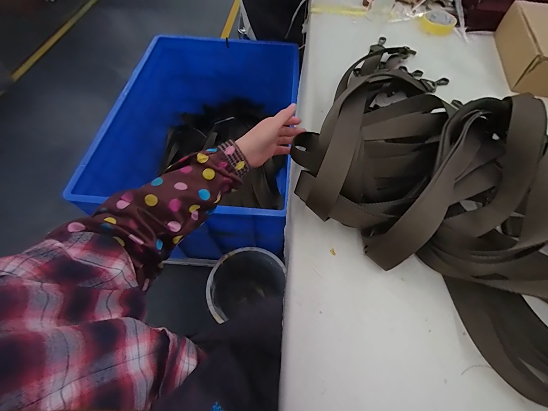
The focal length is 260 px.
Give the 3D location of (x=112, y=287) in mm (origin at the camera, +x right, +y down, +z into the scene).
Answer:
(-171, 87, 272)

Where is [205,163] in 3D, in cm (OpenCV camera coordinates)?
(-10.1, -6.1, 38.0)

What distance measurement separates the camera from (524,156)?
35.8 cm

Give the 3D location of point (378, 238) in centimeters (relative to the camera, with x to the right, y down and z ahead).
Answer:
(14.0, 4.5, 34.7)

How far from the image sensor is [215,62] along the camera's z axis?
1.18 meters

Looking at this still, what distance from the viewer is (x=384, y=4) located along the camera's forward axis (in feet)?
2.37

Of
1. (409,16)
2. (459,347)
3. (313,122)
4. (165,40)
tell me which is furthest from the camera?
(165,40)

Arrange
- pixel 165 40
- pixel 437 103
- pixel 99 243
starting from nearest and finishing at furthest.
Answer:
pixel 99 243
pixel 437 103
pixel 165 40

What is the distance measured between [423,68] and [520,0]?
0.32m

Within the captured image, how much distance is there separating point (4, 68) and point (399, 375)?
2.55 meters

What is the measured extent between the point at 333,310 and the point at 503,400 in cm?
20.9

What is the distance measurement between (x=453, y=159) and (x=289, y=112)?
9.70 inches

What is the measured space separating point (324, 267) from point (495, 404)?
242mm

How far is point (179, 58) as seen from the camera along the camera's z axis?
110.8 centimetres

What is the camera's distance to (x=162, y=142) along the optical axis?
1.22m

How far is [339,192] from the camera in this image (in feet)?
1.11

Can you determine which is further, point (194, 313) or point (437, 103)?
point (194, 313)

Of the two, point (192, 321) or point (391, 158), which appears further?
point (192, 321)

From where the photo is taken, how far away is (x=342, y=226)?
0.41 metres

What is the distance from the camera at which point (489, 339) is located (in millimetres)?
324

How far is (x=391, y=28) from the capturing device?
2.350ft

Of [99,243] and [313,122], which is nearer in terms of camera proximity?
[99,243]

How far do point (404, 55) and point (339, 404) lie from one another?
0.72m
